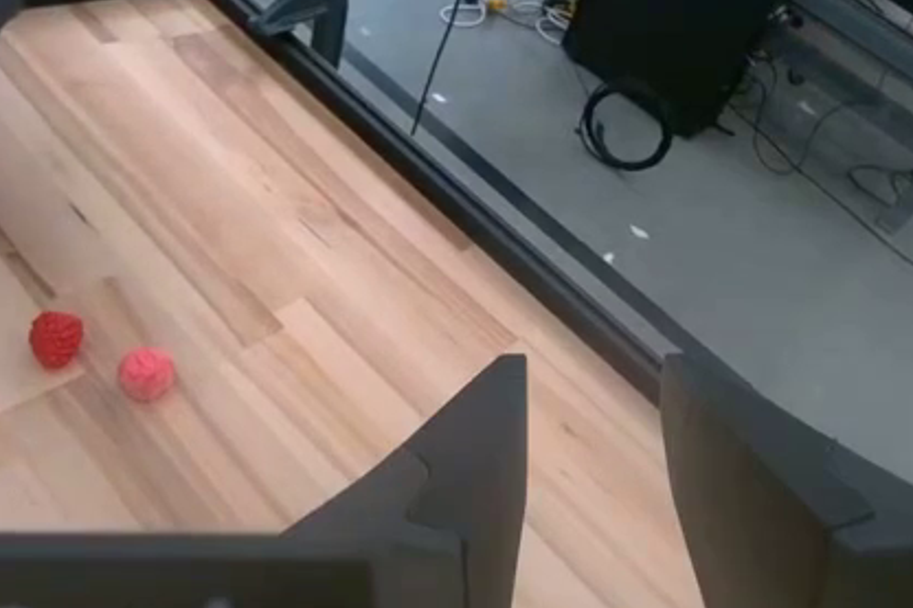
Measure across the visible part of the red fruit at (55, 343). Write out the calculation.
Real span ≈ 2.7 cm
Endpoints: (55, 312), (55, 367)
Apparent span = 367 - 312 = 55 px
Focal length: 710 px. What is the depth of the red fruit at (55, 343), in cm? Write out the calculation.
Distance = focal length * real span / apparent span = 710 * 2.7 / 55 = 34.9 cm
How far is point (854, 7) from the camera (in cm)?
228.6
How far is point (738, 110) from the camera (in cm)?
278.0
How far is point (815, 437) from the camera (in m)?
0.075
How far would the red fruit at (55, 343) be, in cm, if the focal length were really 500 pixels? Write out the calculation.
Distance = focal length * real span / apparent span = 500 * 2.7 / 55 = 24.5 cm
